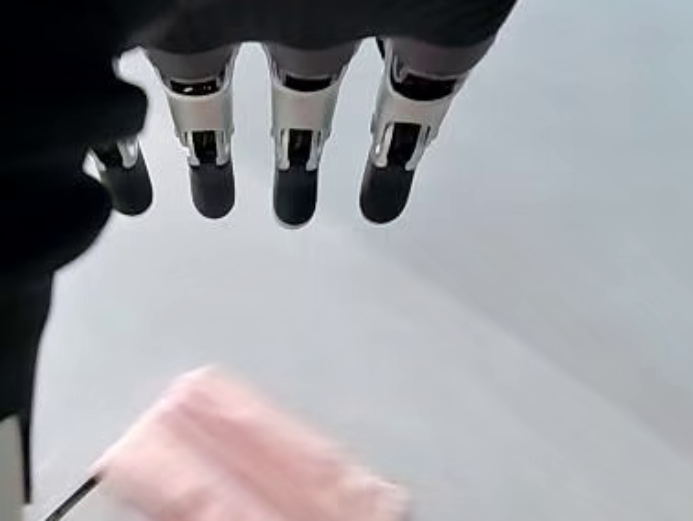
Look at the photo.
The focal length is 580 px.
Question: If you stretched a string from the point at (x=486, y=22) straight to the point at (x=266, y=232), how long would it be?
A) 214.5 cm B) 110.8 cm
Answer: B

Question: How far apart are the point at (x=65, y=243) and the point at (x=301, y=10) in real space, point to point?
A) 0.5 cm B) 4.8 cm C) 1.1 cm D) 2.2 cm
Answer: B

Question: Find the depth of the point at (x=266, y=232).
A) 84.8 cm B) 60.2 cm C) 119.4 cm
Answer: C

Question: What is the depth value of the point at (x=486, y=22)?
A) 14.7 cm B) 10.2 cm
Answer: B

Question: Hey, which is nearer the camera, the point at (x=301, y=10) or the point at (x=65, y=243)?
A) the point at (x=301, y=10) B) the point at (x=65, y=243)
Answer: B

